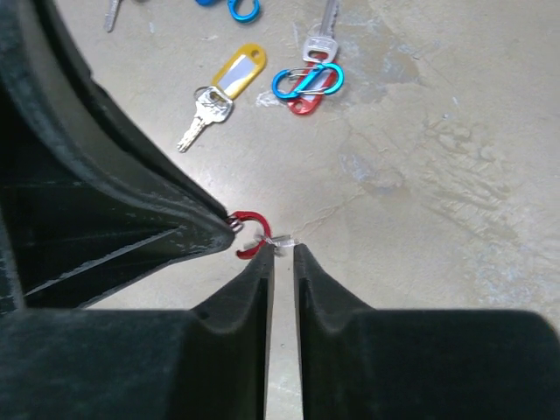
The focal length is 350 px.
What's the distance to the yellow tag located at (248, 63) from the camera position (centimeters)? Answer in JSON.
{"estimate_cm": 25.3}
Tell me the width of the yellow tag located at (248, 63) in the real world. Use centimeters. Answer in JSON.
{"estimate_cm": 2.3}
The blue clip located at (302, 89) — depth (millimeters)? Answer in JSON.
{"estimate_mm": 242}
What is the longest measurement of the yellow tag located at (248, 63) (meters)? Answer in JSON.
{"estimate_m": 0.043}
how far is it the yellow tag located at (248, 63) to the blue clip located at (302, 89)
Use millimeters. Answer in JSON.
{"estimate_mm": 47}
